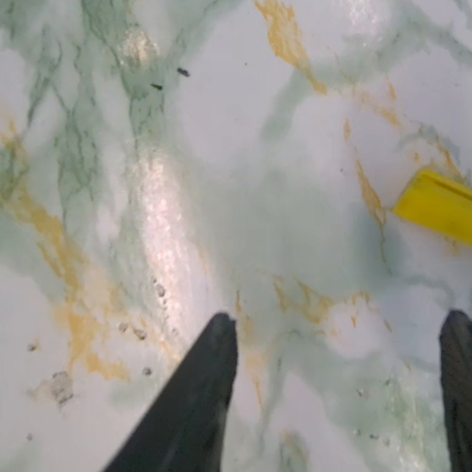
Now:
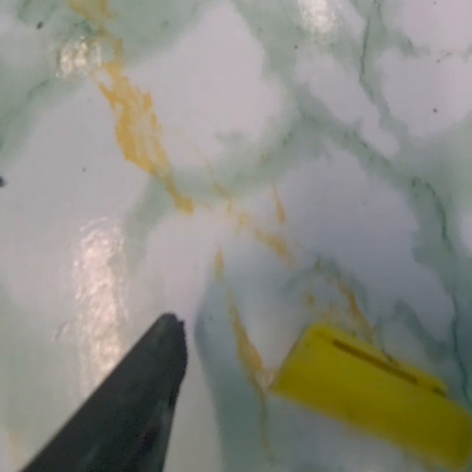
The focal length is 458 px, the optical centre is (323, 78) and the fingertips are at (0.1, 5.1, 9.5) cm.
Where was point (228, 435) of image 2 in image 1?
[357, 253]
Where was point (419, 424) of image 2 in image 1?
out of view
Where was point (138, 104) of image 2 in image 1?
[283, 15]
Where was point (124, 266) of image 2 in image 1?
[276, 133]
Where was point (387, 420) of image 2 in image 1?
out of view
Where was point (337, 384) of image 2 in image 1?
[441, 208]
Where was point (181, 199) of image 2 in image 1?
[317, 84]
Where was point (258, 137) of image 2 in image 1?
[374, 38]
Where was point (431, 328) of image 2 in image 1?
out of view
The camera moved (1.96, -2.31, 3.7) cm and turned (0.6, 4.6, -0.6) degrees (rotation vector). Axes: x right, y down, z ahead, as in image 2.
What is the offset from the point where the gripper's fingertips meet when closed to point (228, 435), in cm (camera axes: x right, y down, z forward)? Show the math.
Same point in image 1: (357, 253)
Lens distortion: small
With the camera's turn undone = (357, 253) rotated by (-0.6, -4.6, 0.6) degrees = (318, 258)
Disparity in y = 258 - 435 = -177 px
Pixels from centre = 258 - 78 = 180 px
Depth = (focal length * move down - pixels from centre * move ahead) / disparity = (458 * (-2.31) - 180 * 3.7) / (-177) = (-1057.98 - 666) / (-177) = -1723.98 / (-177) = 9.7 cm
Right of the camera ≈ -2.0 cm
Down from the camera ≈ 7.0 cm
From the fingertips = (right, down, depth) - fingertips = (-2.0, 7.0, 9.7) - (0.1, 5.1, 9.5) = (-2.1, 1.9, 0.2) cm
Would closing now pinch that exact spot? no
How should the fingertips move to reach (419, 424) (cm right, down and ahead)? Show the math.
Same point in image 1: out of view, so can't triangulate
Depth by eye ≈ 9.4 cm
Right of the camera ≈ 2.0 cm
Down from the camera ≈ 6.7 cm
From the fingertips = (right, down, depth) - fingertips = (2.0, 6.7, 9.4) - (0.1, 5.1, 9.5) = (1.9, 1.6, -0.1) cm
Would closing now pinch that exact spot? maybe
